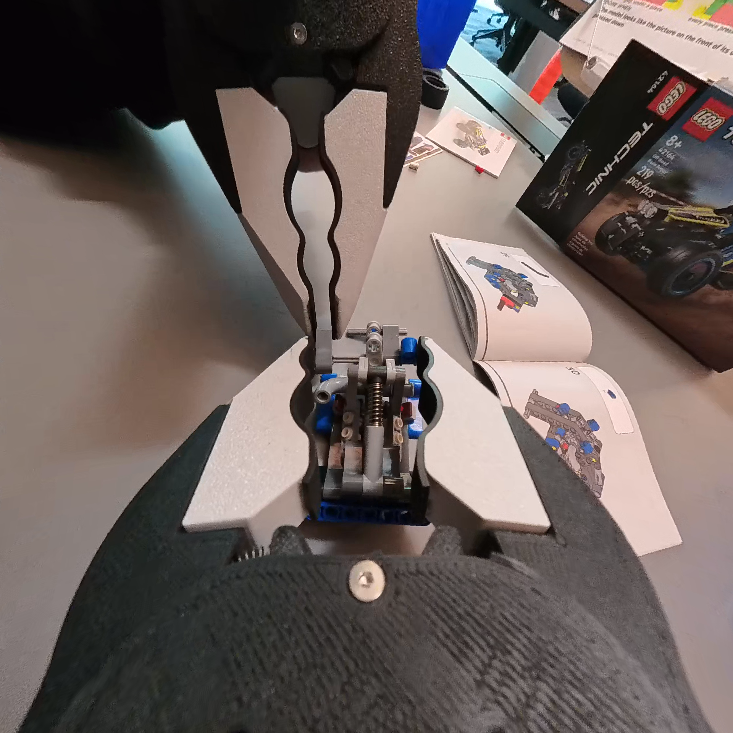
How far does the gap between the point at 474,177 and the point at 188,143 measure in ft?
0.99

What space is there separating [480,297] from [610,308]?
177 mm

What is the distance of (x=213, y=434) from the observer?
3.20 inches

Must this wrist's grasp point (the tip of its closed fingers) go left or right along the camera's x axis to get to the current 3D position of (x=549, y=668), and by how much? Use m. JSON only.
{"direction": "right", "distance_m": 0.024}

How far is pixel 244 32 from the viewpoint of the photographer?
0.11 metres

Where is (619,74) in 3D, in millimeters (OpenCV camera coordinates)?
(205, -236, 249)

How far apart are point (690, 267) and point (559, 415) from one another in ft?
0.68

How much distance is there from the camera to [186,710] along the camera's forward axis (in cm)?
3.8

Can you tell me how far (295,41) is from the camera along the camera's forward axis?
109mm

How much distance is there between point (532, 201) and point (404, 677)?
0.41 meters

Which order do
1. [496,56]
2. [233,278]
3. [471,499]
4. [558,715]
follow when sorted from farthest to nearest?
[496,56]
[233,278]
[471,499]
[558,715]

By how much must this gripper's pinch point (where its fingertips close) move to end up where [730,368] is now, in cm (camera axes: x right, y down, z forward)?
(33.5, 1.6, 13.0)

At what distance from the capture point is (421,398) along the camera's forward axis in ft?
0.36

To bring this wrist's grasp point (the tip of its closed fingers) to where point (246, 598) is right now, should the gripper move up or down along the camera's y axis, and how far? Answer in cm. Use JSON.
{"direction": "down", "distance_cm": 5.0}

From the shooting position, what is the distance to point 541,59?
202.3 centimetres

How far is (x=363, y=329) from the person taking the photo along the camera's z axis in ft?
0.69

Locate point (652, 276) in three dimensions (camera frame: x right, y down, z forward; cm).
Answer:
(26.9, -8.5, 28.9)

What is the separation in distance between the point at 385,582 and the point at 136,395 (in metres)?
0.16

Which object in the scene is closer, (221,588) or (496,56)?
(221,588)

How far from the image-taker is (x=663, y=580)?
17.7 cm

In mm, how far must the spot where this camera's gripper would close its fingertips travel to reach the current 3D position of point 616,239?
299

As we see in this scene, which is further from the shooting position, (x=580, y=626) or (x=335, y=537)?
(x=335, y=537)

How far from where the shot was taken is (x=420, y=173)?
0.34m

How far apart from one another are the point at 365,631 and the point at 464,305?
0.23 meters

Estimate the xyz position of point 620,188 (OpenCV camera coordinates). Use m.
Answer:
(0.228, -0.160, 0.277)

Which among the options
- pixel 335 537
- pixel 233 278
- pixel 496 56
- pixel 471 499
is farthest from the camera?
pixel 496 56

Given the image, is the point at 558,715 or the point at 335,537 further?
the point at 335,537
